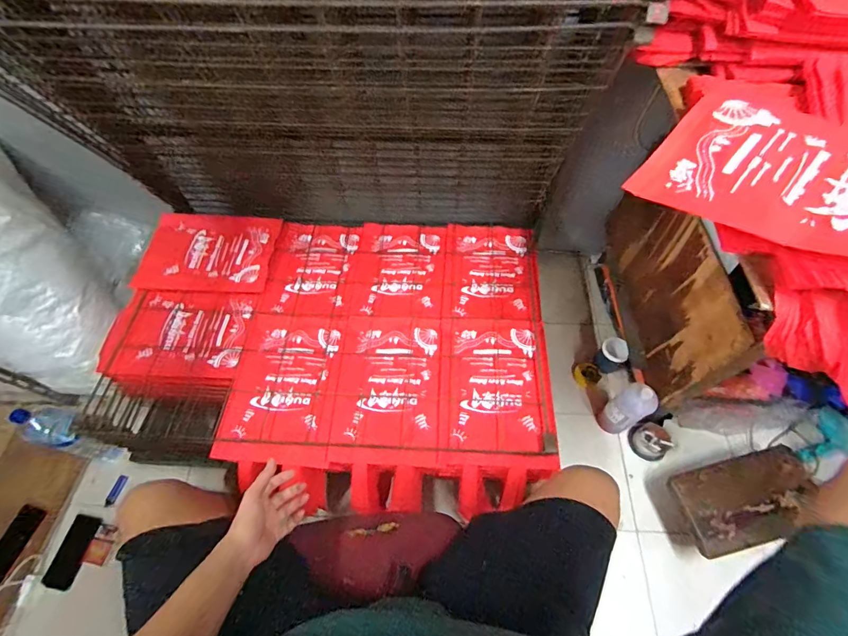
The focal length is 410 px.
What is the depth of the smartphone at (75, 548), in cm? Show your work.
Edge pixels: (92, 515), (52, 589)
Physical size across the view ≈ 22.6 cm
Size in pixels = sqrt((92 - 52)^2 + (589 - 515)^2) = 84 px
Depth = focal length * physical size / size in pixels = 410 * 22.6 / 84 = 110.3 cm
